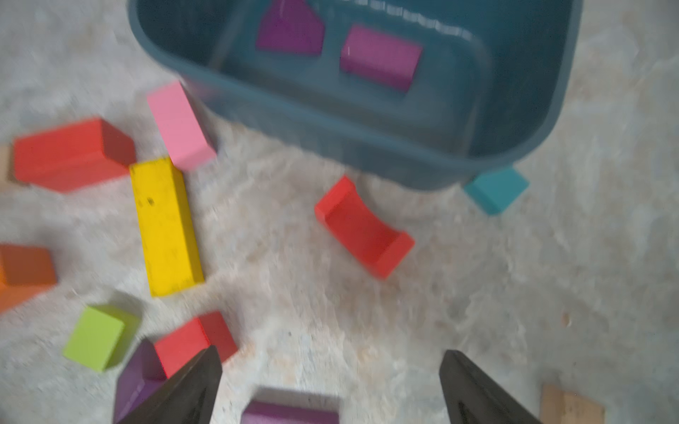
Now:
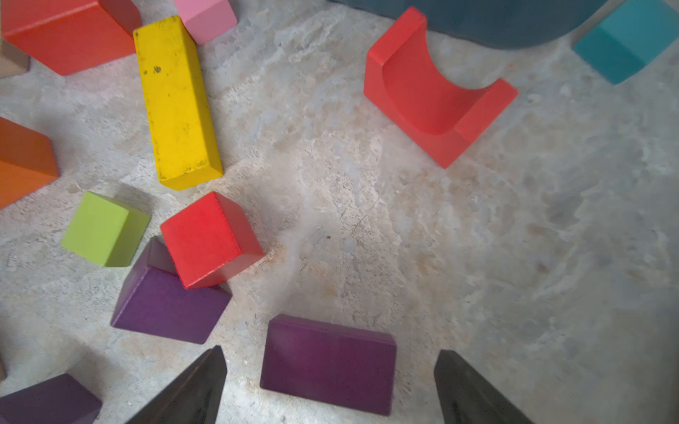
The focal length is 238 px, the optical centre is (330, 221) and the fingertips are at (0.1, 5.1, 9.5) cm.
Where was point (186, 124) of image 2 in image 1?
[174, 249]
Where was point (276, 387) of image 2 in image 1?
out of view
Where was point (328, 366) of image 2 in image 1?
out of view
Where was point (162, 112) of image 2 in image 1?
[154, 238]
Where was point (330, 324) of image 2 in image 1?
[291, 408]
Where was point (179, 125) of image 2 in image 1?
[169, 250]
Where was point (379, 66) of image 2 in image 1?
[323, 217]
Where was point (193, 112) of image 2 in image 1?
[181, 239]
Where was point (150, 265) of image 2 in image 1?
[145, 376]
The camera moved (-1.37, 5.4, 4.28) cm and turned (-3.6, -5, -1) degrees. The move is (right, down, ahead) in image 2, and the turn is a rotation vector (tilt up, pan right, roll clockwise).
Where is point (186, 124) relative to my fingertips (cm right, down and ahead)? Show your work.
Same point in image 1: (174, 249)
Lens distortion: small, but non-square pixels can throw off triangulation
Depth ≈ 12.8 cm
Right of the camera ≈ -7.8 cm
Down from the camera ≈ -4.8 cm
From the fingertips = (right, down, depth) − fingertips = (-7.8, -4.8, 12.8) − (0.1, 5.1, 9.5) = (-7.9, -9.9, 3.3) cm
If I closed now, would that point be between the fingertips? no
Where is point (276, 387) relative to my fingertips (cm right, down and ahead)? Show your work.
Same point in image 1: out of view, so can't triangulate
Depth ≈ 10.2 cm
Right of the camera ≈ -2.3 cm
Down from the camera ≈ 6.6 cm
From the fingertips = (right, down, depth) − fingertips = (-2.3, 6.6, 10.2) − (0.1, 5.1, 9.5) = (-2.4, 1.5, 0.7) cm
If I closed now, would that point be between the fingertips? maybe
